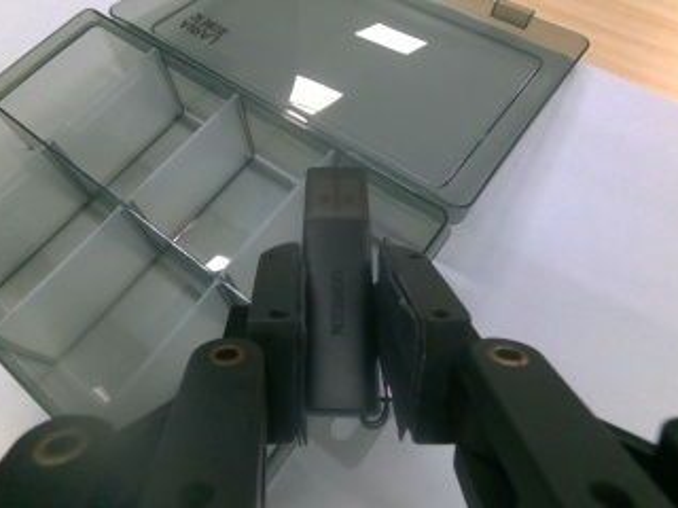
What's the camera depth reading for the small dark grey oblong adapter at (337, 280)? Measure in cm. Somewhere near 10 centimeters.
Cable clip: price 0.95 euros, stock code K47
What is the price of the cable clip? 0.95 euros
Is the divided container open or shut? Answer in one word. Open
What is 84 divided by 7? 84 divided by 7 is 12.
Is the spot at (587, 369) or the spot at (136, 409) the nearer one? It looks like the spot at (136, 409) is nearer.
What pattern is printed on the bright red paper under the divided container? The surface under the container is not red or patterned; it is plain and whitish.
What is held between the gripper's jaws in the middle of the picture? a dark grey USB device
